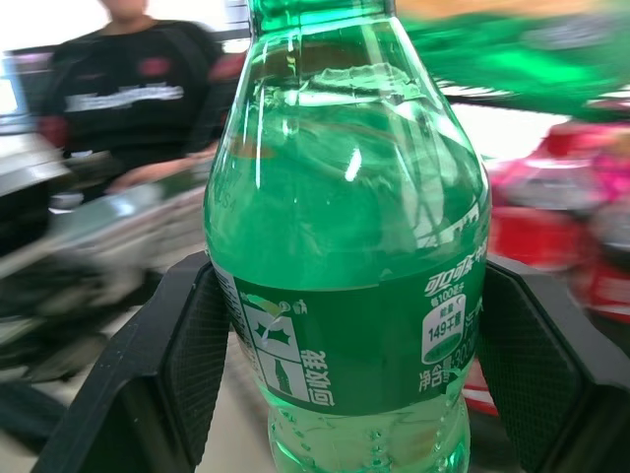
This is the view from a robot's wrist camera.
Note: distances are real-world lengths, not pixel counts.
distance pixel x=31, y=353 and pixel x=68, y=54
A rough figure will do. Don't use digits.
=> Ninety-four centimetres.
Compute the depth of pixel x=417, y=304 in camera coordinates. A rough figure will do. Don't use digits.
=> Six centimetres.
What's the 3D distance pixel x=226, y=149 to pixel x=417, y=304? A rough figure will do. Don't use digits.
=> Five centimetres.
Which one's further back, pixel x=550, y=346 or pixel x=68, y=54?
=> Pixel x=68, y=54.
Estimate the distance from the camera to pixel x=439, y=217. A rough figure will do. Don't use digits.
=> Six centimetres.
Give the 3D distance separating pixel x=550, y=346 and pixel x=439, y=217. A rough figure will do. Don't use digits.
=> Three centimetres.
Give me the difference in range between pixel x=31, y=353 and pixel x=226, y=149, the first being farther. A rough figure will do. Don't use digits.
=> Nine centimetres.
